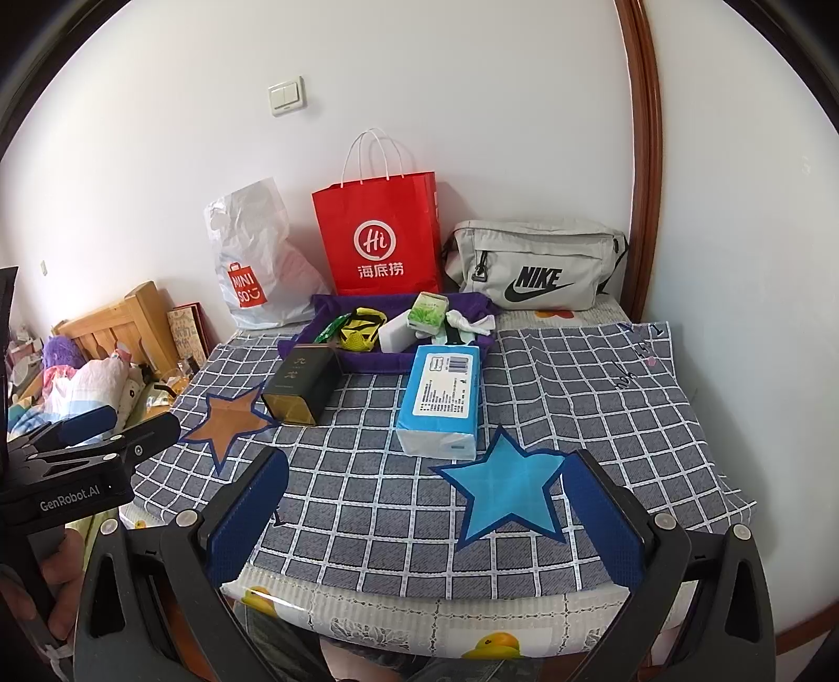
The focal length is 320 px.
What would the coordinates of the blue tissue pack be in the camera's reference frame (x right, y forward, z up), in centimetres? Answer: 1.4, 36.7, -6.4
